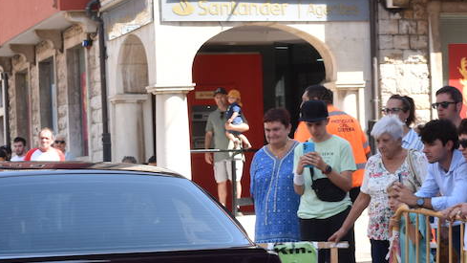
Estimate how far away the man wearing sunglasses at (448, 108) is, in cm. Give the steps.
Edges: (454, 86), (454, 127)
Real size ≈ 32.6 cm
Size in pixels = 127 - 86 = 41 px
Focal length ≈ 1330 px
Depth = focal length · real size / size in pixels = 1330 · 32.6 / 41 = 1057.5 cm
